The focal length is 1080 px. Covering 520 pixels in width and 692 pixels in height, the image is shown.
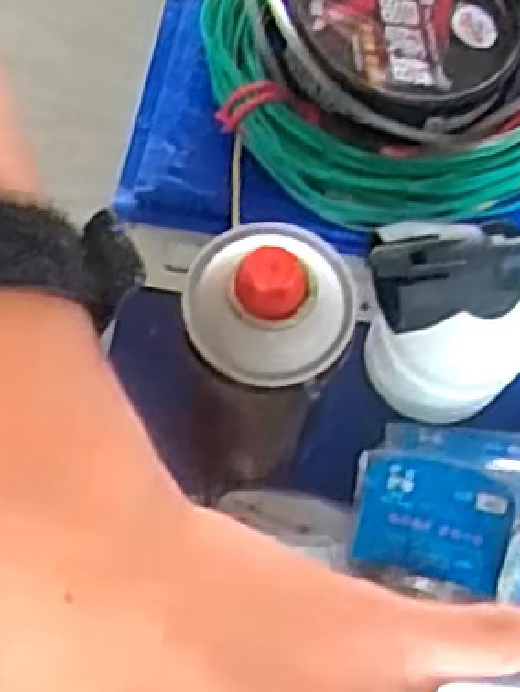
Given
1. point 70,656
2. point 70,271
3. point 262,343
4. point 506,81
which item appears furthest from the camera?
point 506,81

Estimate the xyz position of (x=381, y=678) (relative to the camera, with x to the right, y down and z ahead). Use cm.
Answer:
(2.5, 7.0, 23.8)

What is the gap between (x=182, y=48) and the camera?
23.79 inches

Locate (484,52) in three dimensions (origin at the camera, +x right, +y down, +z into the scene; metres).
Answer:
(0.114, -0.150, 0.553)

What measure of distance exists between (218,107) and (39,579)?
0.383 meters

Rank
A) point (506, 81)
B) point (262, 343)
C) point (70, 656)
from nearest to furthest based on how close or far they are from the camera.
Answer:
point (70, 656) → point (262, 343) → point (506, 81)

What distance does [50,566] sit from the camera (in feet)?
0.711

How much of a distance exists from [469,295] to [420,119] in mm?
162

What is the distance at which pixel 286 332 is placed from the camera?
15.04 inches

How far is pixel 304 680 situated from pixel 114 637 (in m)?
0.040

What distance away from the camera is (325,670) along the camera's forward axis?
0.748 ft

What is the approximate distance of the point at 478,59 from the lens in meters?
0.552

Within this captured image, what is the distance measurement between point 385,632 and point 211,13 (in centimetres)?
40.5

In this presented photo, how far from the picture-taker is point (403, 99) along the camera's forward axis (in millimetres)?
534

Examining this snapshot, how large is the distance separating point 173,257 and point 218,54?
111 millimetres

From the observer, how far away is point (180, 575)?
22.5 centimetres

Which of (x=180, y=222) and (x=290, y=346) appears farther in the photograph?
(x=180, y=222)

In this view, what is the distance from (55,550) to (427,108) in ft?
1.241

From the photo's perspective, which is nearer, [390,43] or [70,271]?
[70,271]

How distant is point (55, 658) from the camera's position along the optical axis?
21.9 centimetres

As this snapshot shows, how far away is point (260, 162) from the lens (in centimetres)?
54.4

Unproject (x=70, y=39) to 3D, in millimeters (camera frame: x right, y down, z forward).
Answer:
(-99, -161, 549)

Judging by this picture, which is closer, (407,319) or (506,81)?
(407,319)
